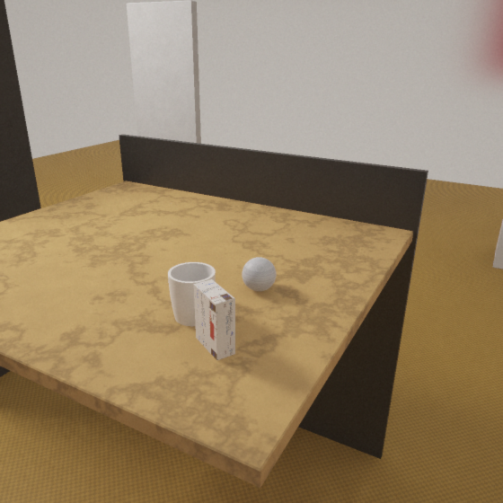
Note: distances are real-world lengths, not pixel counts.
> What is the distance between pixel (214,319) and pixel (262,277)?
21.3 cm
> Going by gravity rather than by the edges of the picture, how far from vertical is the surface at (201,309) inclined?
0°
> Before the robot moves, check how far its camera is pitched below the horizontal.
24°
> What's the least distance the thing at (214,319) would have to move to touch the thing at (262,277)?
13.9 cm
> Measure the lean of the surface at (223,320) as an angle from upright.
0°
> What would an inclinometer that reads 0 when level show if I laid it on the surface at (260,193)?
90°
